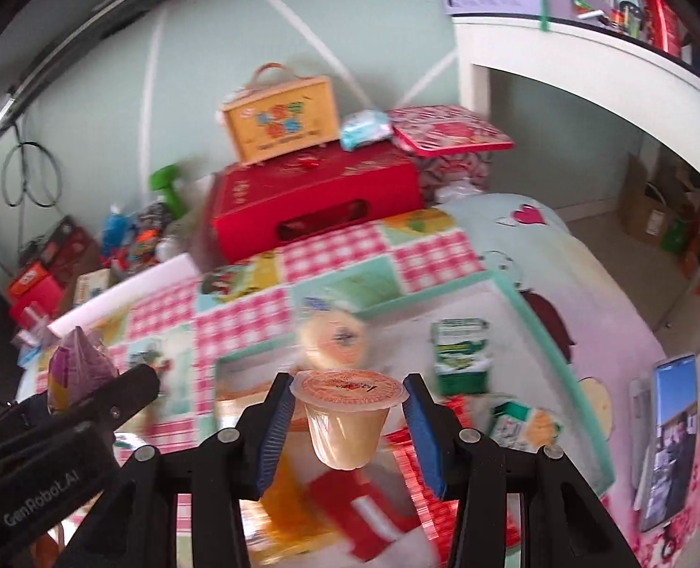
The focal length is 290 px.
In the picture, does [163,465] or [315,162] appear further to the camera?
[315,162]

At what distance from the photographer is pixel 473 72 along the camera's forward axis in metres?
0.466

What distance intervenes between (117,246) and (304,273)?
55.8 cm

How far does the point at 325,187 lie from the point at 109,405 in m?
0.413

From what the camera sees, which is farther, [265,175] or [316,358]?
[265,175]

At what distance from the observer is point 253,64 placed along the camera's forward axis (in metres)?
0.459

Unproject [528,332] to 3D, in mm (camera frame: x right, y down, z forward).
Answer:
(167, 43, 233)

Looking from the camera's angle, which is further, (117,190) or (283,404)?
(117,190)

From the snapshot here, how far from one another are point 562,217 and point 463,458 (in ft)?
4.325

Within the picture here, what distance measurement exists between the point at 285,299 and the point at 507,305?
9.38 inches

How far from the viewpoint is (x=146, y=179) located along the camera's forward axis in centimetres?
55.0

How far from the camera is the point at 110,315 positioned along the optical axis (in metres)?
0.367

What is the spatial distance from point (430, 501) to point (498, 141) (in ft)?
1.772

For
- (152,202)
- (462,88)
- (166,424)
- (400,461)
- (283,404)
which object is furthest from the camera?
(152,202)

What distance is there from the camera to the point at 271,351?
271 mm

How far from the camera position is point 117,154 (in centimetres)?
47.9

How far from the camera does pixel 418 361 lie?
251 millimetres

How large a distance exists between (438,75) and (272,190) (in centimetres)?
50.5

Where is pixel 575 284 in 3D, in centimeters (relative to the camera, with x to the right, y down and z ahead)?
(26.6, -0.5, 27.0)

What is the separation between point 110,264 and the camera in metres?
0.518

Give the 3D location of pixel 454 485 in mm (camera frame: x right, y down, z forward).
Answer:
(27, 50, 57)

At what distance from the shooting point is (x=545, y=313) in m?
0.252

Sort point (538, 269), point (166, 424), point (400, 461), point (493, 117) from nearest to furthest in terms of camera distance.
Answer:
point (400, 461) → point (166, 424) → point (538, 269) → point (493, 117)
